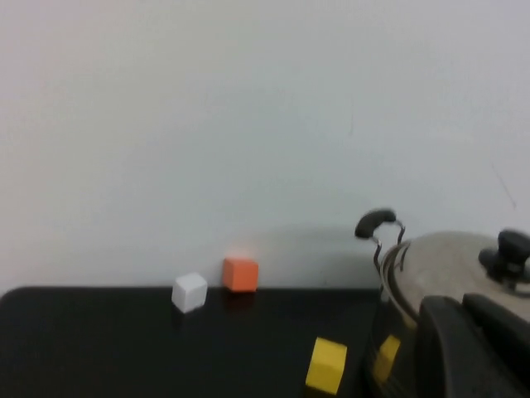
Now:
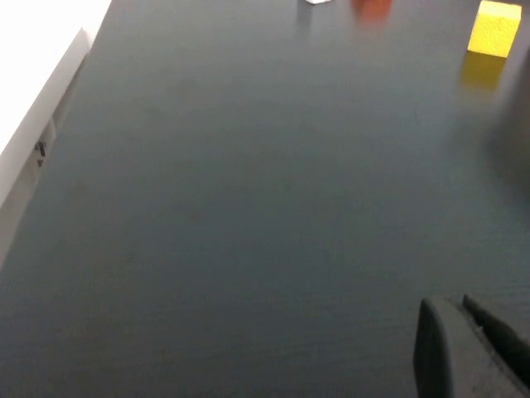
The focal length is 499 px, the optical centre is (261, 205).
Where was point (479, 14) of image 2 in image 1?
[312, 360]
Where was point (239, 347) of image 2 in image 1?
out of view
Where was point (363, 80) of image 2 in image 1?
out of view
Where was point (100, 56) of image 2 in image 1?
out of view
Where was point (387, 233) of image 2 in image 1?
out of view
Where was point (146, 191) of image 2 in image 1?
out of view
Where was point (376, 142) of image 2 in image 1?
out of view
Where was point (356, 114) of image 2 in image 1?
out of view
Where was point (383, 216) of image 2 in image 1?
out of view
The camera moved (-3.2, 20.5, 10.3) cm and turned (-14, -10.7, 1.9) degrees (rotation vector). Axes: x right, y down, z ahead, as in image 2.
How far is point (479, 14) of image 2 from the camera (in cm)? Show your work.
Match in image 1: (312, 360)
Lens distortion: small
With the camera's turn undone = (312, 360) rotated by (14, 10.7, -1.9) degrees = (408, 233)
Shift in y = 233 - 14 = 219 px
Pixels from centre = 233 - 205 = 28 px
Depth = (focal length · move down - pixels from centre · move ahead) / shift = (499 · 20.5 - 28 · 10.3) / 219 = (10229.5 - 288.4) / 219 = 9941.1 / 219 = 45.4 cm
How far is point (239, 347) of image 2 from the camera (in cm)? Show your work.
Match in image 1: out of view, so can't triangulate
Depth ≈ 22.1 cm
